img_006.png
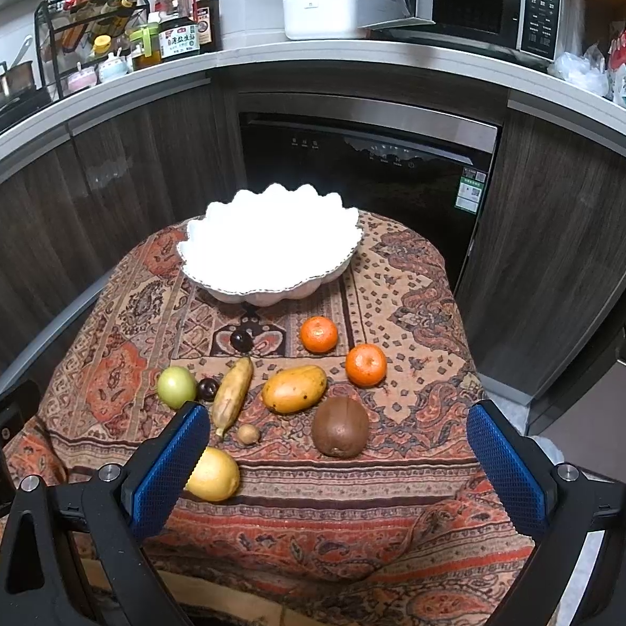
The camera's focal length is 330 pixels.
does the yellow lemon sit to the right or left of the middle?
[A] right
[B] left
[B] left
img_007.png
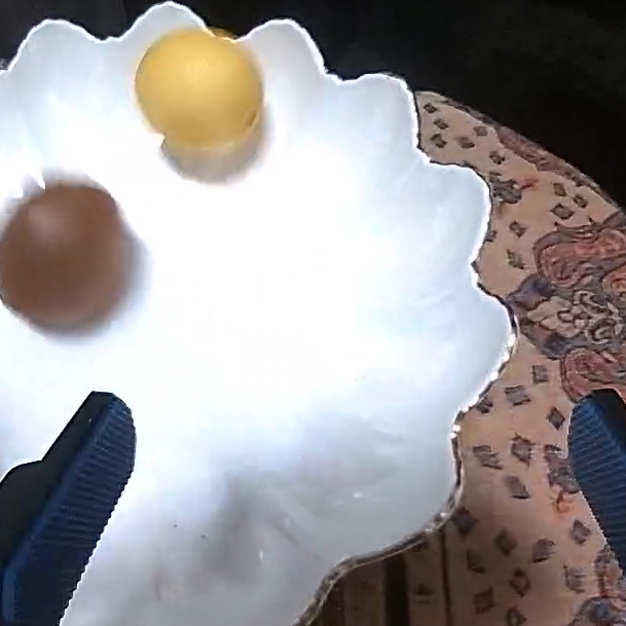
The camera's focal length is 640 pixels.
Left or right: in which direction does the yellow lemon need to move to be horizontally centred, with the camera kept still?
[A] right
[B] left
[A] right
